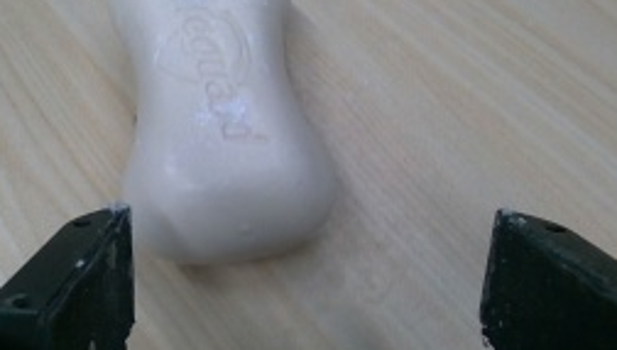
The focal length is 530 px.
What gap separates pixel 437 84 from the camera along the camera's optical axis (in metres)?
0.172

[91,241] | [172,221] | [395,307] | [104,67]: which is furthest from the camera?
[104,67]

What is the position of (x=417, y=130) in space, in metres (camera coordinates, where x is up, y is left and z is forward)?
(0.013, -0.032, 0.164)

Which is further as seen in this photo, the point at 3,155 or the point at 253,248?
the point at 3,155

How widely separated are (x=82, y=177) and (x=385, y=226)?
86 millimetres

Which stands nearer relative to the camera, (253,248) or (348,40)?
(253,248)

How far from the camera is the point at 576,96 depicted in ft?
0.576

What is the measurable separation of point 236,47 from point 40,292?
8.3 centimetres

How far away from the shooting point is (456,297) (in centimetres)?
14.3

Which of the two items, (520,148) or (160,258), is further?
(520,148)

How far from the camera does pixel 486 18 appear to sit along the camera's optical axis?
0.608 ft

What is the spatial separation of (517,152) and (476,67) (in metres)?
0.031

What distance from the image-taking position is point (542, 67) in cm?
17.9

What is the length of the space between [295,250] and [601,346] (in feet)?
0.269

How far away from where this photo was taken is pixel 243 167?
0.392 ft

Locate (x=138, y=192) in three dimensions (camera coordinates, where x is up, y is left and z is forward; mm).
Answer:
(-4, 40, 121)

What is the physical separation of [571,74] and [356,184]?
0.269 ft

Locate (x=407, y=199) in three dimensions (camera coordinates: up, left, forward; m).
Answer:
(-0.007, -0.028, 0.153)

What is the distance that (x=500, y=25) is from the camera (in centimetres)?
18.5

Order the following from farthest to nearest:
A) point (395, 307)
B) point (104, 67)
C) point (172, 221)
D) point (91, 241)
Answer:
point (104, 67)
point (395, 307)
point (172, 221)
point (91, 241)

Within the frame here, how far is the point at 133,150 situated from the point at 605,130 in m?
0.140

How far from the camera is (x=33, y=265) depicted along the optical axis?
7.0cm

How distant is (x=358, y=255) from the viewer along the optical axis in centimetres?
14.4
